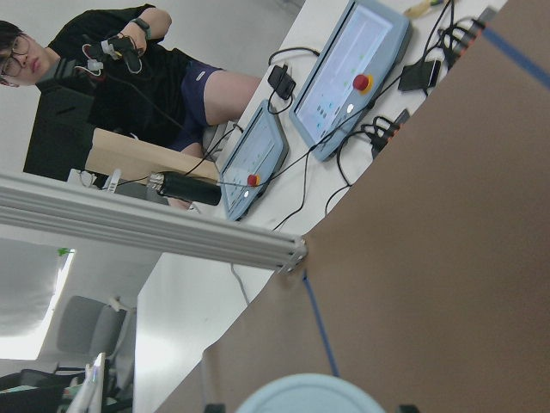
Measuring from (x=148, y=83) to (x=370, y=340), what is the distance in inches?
50.31

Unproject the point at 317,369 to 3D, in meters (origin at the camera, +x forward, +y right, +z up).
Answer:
(0.567, 0.059, -0.235)

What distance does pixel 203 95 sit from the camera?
1458mm

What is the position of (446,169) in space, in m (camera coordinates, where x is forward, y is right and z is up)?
(0.461, 0.198, 0.042)

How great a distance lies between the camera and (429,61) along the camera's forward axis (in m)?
0.636

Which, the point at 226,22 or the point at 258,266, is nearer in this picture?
the point at 258,266

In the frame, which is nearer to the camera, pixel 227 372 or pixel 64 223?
pixel 64 223

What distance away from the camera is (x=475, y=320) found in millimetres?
394

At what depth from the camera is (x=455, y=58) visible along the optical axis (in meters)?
0.562

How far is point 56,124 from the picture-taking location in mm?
1062

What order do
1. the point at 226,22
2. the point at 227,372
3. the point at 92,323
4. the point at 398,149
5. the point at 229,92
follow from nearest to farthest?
the point at 398,149 < the point at 227,372 < the point at 229,92 < the point at 226,22 < the point at 92,323

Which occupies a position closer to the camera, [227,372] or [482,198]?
[482,198]

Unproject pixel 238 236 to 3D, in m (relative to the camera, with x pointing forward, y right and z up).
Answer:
(0.571, -0.054, -0.045)

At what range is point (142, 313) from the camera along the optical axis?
66.84 inches

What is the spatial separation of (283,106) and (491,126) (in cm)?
68.0

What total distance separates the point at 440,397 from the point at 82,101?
1033mm

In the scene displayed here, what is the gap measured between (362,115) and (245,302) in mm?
537

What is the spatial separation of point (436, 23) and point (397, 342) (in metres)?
0.506

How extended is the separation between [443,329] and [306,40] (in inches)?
32.32

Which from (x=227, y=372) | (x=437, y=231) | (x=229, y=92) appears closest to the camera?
(x=437, y=231)

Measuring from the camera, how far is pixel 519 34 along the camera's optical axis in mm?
420

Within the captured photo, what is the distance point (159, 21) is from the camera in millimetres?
1421

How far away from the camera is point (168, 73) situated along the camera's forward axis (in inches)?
58.99
